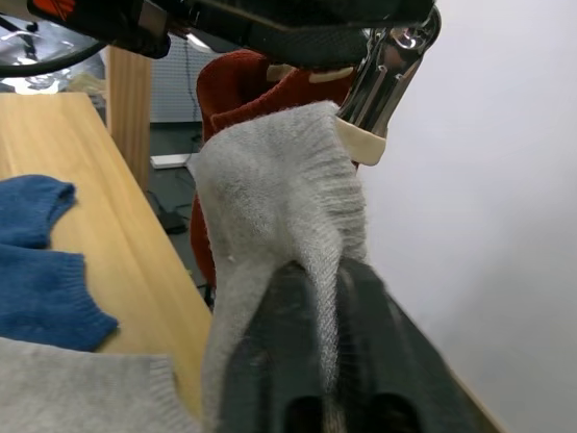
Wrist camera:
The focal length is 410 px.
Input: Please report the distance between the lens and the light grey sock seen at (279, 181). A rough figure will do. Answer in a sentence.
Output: The estimated depth of the light grey sock seen at (279, 181) from the camera is 11 cm.
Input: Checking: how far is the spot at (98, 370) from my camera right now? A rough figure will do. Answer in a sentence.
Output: Relative to the camera, the spot at (98, 370) sits at a depth of 25 cm.
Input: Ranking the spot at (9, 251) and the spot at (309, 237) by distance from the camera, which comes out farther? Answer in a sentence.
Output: Between the spot at (309, 237) and the spot at (9, 251), the one that lies farther from the camera is the spot at (9, 251).
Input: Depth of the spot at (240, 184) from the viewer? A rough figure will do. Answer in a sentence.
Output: From the lens, the spot at (240, 184) is about 11 cm away.
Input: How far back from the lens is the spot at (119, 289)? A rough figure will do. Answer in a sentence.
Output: Relative to the camera, the spot at (119, 289) sits at a depth of 31 cm.
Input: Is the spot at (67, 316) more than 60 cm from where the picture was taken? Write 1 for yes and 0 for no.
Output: 0
